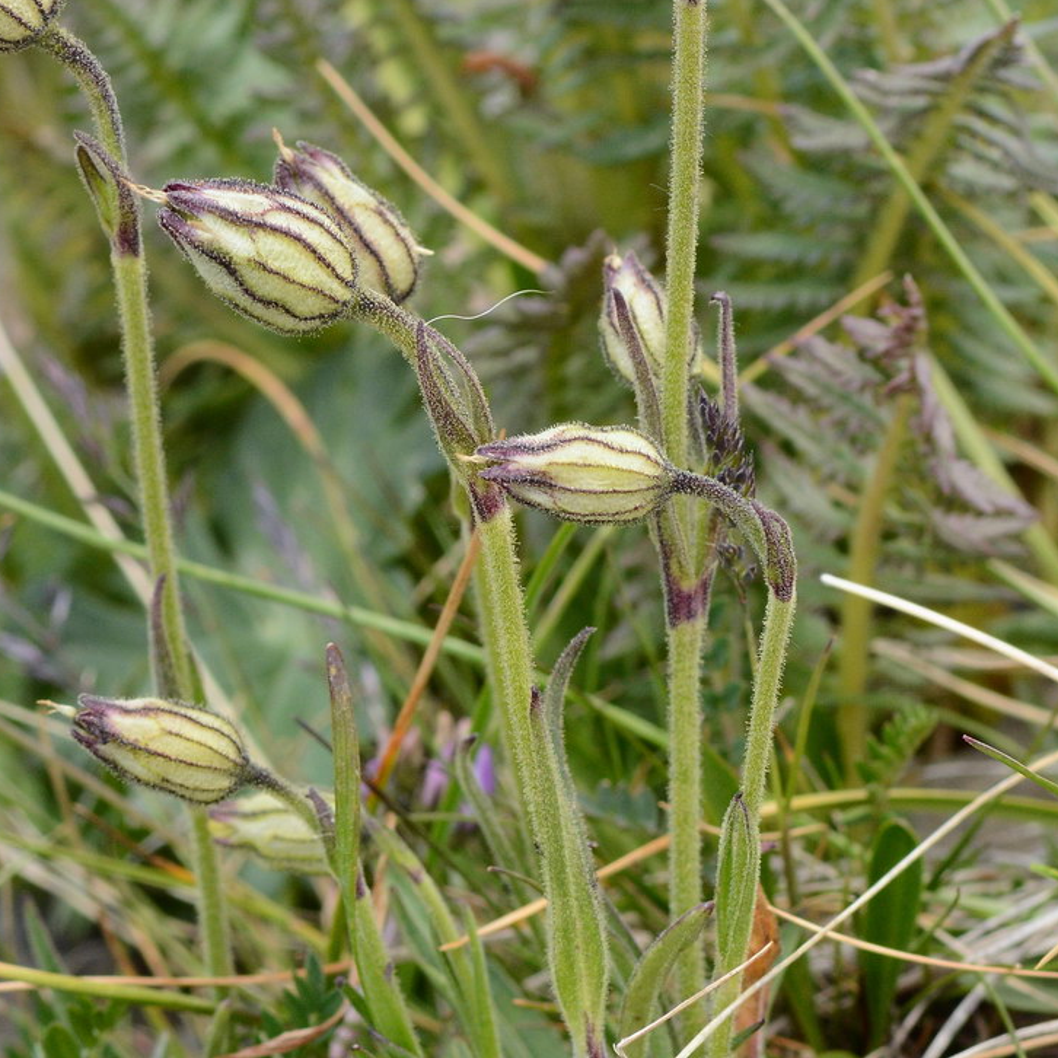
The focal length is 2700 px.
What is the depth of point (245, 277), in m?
0.201
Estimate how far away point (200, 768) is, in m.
0.213
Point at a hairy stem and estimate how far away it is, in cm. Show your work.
Position in the image: (149, 487)
Endpoints: (76, 38), (222, 977)
Span in pixels = √((222 - 76)² + (977 - 38)²) = 950 px
Actual span ≈ 7.9 cm
Distance from the camera = focal length × actual span / span in pixels = 2700 × 7.9 / 950 = 22.5 cm
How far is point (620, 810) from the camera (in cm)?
25.5
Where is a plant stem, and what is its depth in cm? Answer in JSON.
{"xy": [564, 889], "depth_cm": 20.7}
